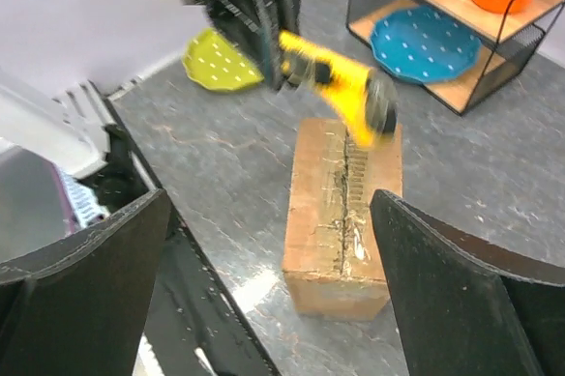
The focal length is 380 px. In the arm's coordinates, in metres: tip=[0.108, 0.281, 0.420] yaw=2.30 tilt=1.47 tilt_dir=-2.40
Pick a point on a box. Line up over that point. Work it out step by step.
Box: pixel (335, 278)
Where the gripper would land: (309, 341)
Offset right in the image ≈ 0.031 m
Offset up in the image ≈ 0.019 m
Image right, in the arm's axes = (cos(yaw), sin(yaw)) = (cos(2.30), sin(2.30)) = (-0.666, 0.746)
Image up, in the arm's axes = (-sin(yaw), cos(yaw)) = (-0.746, -0.666)
Move = offset right · image right + offset up · image up = 0.031 · (-0.666, 0.746) + 0.019 · (-0.746, -0.666) = (-0.035, 0.010) m
Target = tip + move = (0.108, 0.281) + (-0.035, 0.010) = (0.073, 0.291) m
Distance to move = √((-0.035)² + 0.010²) = 0.036 m
Lined up already (within 0.02 m)? 0.036 ≥ 0.02, so no
